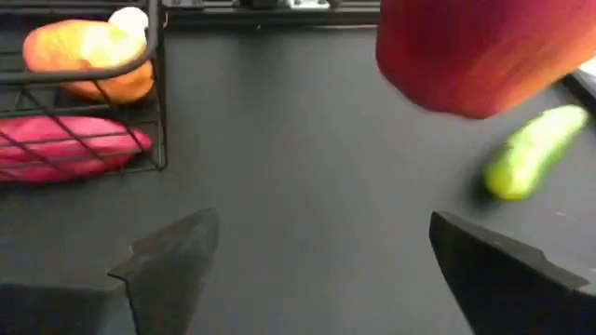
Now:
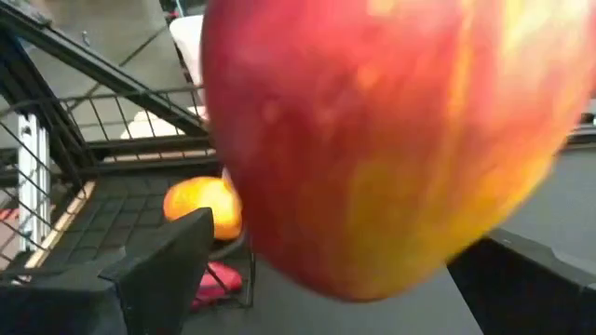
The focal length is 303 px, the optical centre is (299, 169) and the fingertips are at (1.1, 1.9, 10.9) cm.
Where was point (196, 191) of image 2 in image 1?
[73, 36]
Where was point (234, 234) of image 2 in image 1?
[136, 95]
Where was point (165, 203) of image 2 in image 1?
[25, 49]
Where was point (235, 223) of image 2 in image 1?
[135, 79]
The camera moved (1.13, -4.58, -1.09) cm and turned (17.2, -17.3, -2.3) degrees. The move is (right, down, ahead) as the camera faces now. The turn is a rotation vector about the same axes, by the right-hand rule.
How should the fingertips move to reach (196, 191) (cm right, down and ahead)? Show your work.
In image 1: (73, 36)
Lens distortion: small
With the camera's turn undone = (73, 36) rotated by (-17.2, 17.3, 2.3) degrees = (206, 141)
Disparity in y = 141 - 191 = -50 px
Pixels from centre = 141 - 169 = -28 px
Depth = (focal length * move down - pixels from centre * move ahead) / disparity = (303 * (-4.58) - (-28) * (-1.09)) / (-50) = (-1387.74 - 30.52) / (-50) = -1418.26 / (-50) = 28.4 cm
Right of the camera = (x - centre x) * depth / focal length = (196 - 299) * 28.4 / 303 = -9.7 cm
Down from the camera = (y - centre y) * depth / focal length = (191 - 169) * 28.4 / 303 = 2.1 cm
Offset = (right, down, depth) - fingertips = (-9.7, 2.1, 28.4) - (1.1, 1.9, 10.9) = (-10.8, 0.2, 17.5) cm
Would the fingertips close on that exact spot? no
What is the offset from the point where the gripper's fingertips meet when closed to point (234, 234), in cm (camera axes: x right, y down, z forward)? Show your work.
In image 1: (136, 95)
Lens distortion: small
With the camera's turn undone = (136, 95) rotated by (-17.2, 17.3, 2.3) degrees = (244, 187)
Disparity in y = 187 - 234 = -47 px
Pixels from centre = 187 - 169 = 18 px
Depth = (focal length * move down - pixels from centre * move ahead) / disparity = (303 * (-4.58) - 18 * (-1.09)) / (-47) = (-1387.74 - (-19.62)) / (-47) = -1368.12 / (-47) = 29.1 cm
Right of the camera = (x - centre x) * depth / focal length = (234 - 299) * 29.1 / 303 = -6.2 cm
Down from the camera = (y - centre y) * depth / focal length = (234 - 169) * 29.1 / 303 = 6.2 cm
Offset = (right, down, depth) - fingertips = (-6.2, 6.2, 29.1) - (1.1, 1.9, 10.9) = (-7.3, 4.3, 18.2) cm
Would the fingertips close on that exact spot? no
